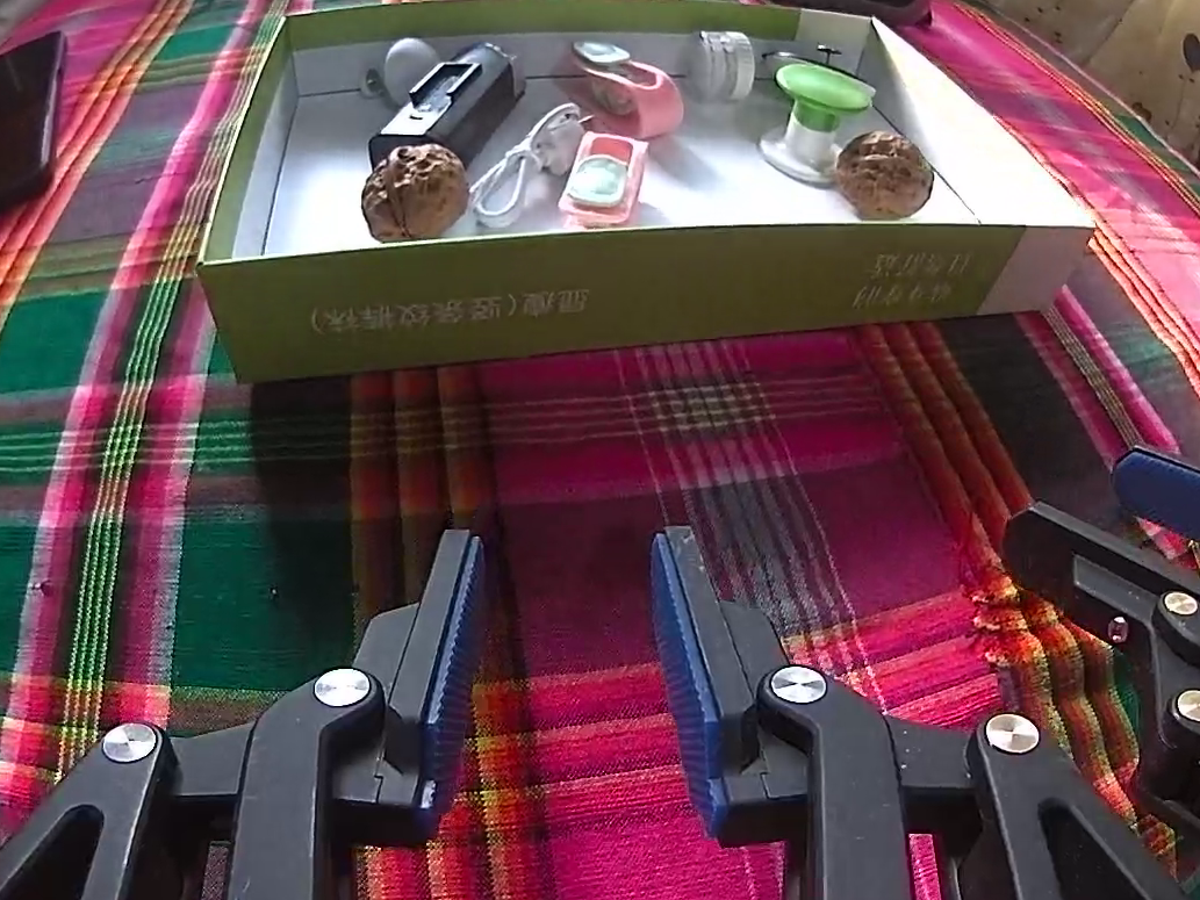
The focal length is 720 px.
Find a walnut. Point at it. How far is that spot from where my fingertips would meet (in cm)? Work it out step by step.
Where the fingertips would meet: at (563, 554), depth ~ 13.1 cm
Walnut: at (414, 193), depth ~ 16.9 cm
Forward = object depth - fingertip depth = 16.9 - 13.1 = 3.8 cm
Right of the fingertips ~ -3.6 cm
Down from the fingertips ~ -7.7 cm
Distance = sqrt(forward**2 + right**2 + down**2) = sqrt(3.8**2 + (-3.6)**2 + (-7.7)**2) = 9.3 cm
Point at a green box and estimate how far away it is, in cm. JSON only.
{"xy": [742, 251], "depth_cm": 14.9}
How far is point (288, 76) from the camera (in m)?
0.223
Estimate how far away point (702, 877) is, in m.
0.095
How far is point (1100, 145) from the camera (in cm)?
30.0
